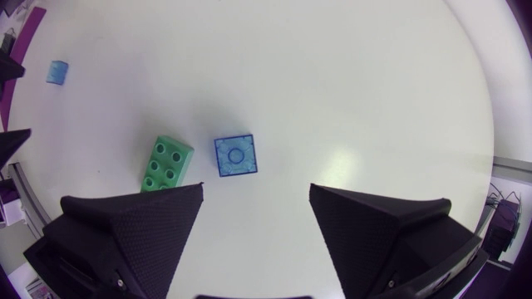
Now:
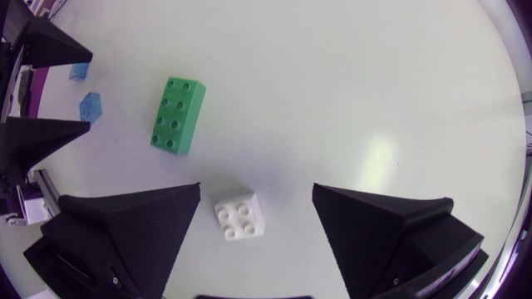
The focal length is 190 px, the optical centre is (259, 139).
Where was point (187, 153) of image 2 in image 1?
hidden
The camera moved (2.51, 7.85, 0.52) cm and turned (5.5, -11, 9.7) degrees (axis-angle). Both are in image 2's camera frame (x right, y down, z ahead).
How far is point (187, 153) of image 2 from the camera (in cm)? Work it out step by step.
In image 1: hidden, so can't triangulate
Depth by eye ≈ 15.9 cm
